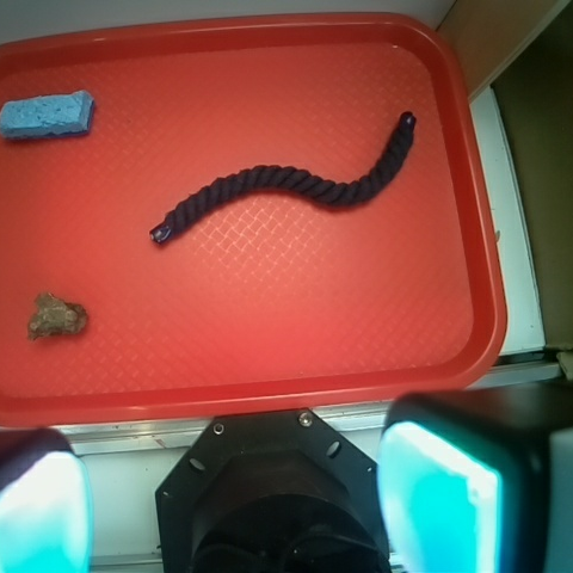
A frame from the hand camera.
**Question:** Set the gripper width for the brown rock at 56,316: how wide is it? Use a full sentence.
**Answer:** For the brown rock at 56,316, the width is 0.035 metres.

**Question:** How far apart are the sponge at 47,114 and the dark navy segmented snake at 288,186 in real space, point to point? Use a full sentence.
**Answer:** Measured in 3D, the distance from the sponge at 47,114 to the dark navy segmented snake at 288,186 is 0.189 metres.

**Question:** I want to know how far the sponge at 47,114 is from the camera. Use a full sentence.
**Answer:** The sponge at 47,114 lies at roughly 0.286 metres from the camera.

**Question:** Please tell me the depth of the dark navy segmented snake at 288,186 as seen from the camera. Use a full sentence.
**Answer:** Along the camera's viewing axis, the dark navy segmented snake at 288,186 is 0.283 metres out.

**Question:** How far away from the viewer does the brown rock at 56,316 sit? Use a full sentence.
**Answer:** From the viewpoint of this photo, the brown rock at 56,316 is 0.263 metres away.

